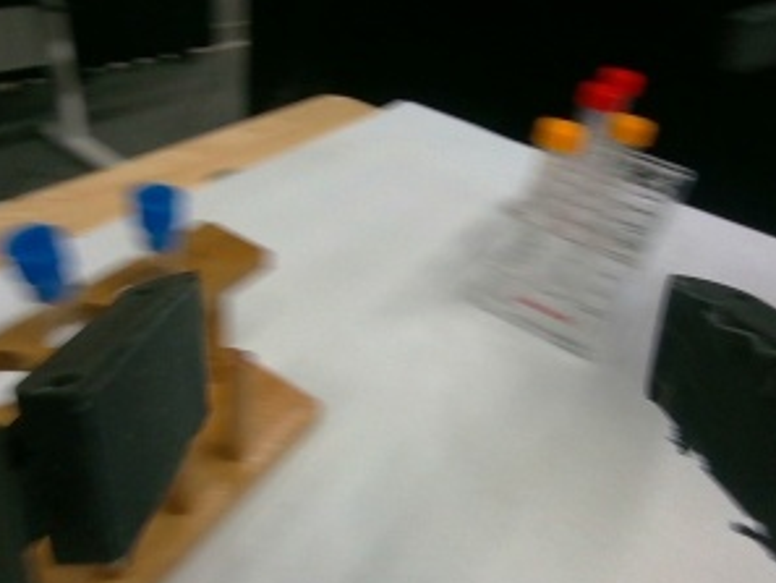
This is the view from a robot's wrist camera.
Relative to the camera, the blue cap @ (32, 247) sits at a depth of 15.6 cm.
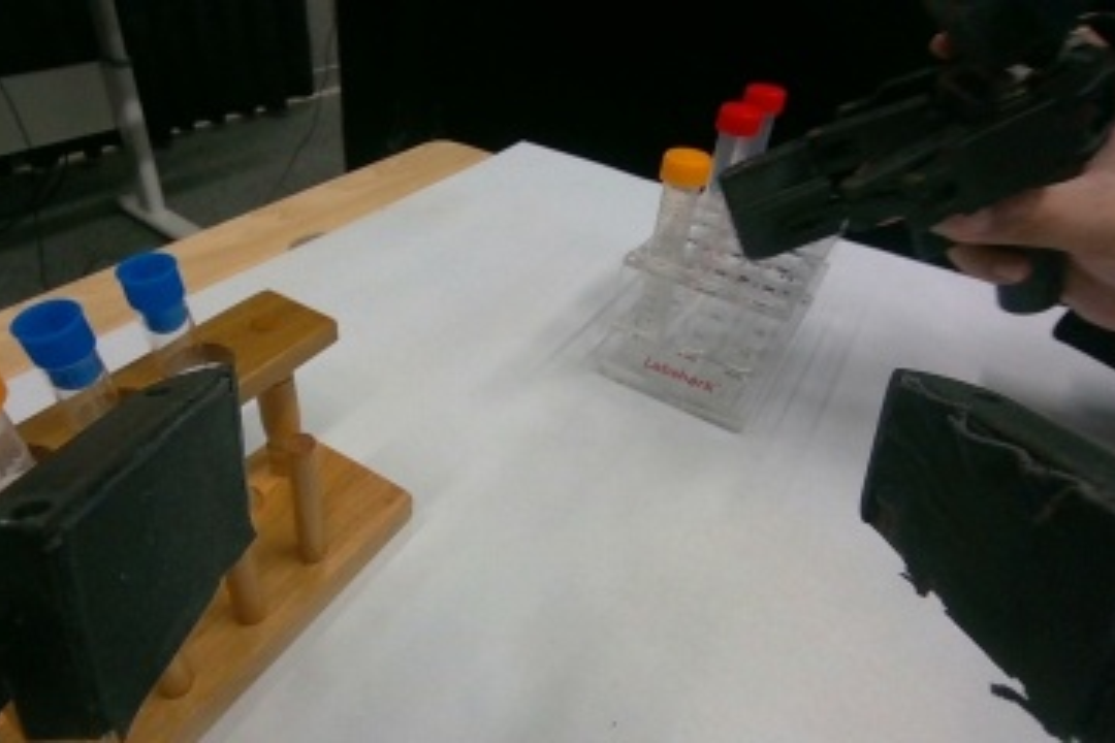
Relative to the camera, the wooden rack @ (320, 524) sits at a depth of 23.5 cm.
